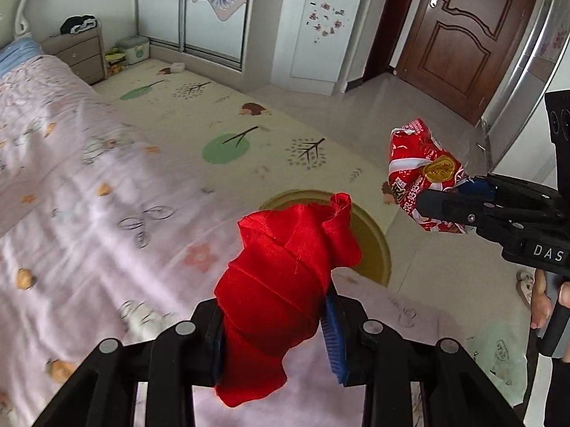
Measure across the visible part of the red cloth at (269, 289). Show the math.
True size ≈ 4.2 cm
Endpoints: (228, 264), (320, 320)
Size in the image = √((320 - 228)² + (320 - 264)²) = 108 px
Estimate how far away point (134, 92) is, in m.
1.213
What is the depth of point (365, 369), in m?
0.065
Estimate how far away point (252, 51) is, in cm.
116.7
